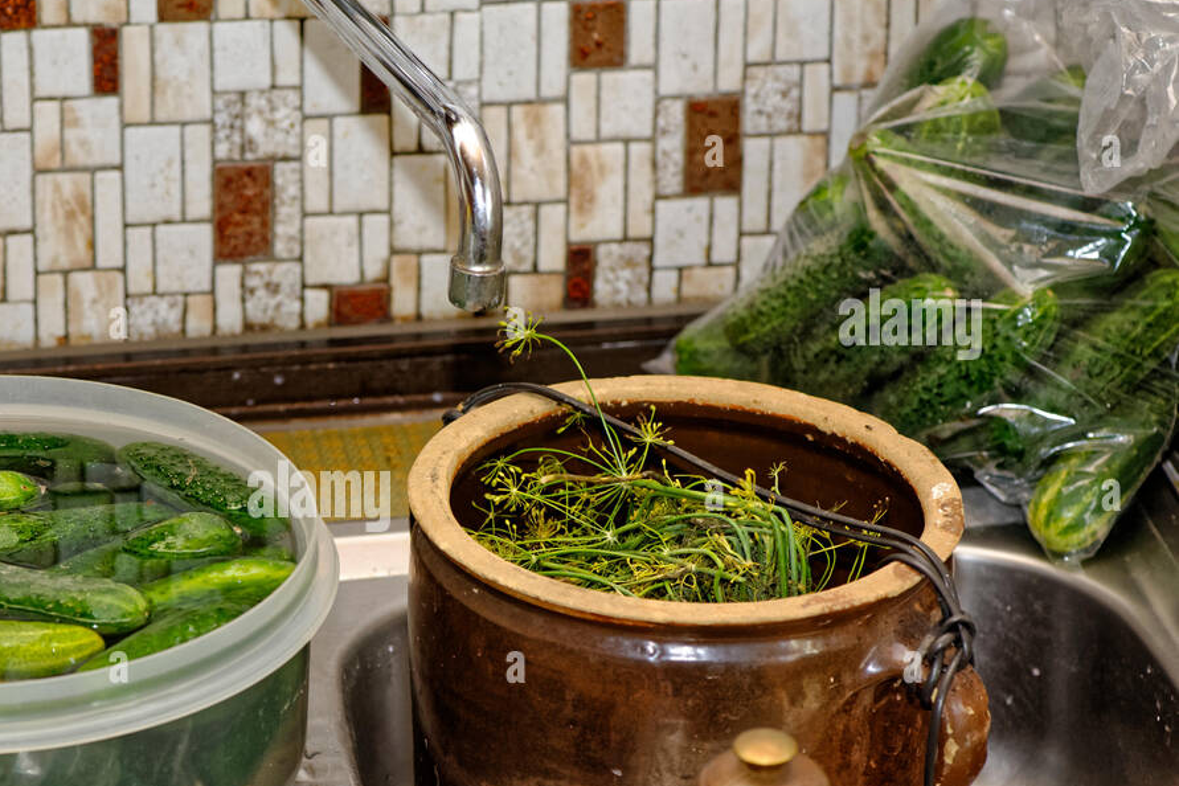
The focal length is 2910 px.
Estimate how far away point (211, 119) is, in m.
1.632
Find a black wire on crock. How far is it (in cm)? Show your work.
Location: (899, 548)
Endpoints: (496, 383), (950, 687)
Size in the image = √((950 - 496)² + (687 - 383)²) = 546 px
True size ≈ 23.2 cm
Depth = focal length × true size / size in the image = 2910 × 23.2 / 546 = 123.6 cm
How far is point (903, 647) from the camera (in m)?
1.243
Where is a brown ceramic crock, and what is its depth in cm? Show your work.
Location: (682, 675)
Endpoints: (414, 691), (971, 670)
Size in the image = √((971 - 414)² + (691 - 670)²) = 557 px
True size ≈ 24.3 cm
Depth = focal length × true size / size in the image = 2910 × 24.3 / 557 = 127.0 cm
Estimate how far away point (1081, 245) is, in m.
1.500
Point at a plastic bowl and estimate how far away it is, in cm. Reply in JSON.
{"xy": [62, 727], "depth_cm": 119.8}
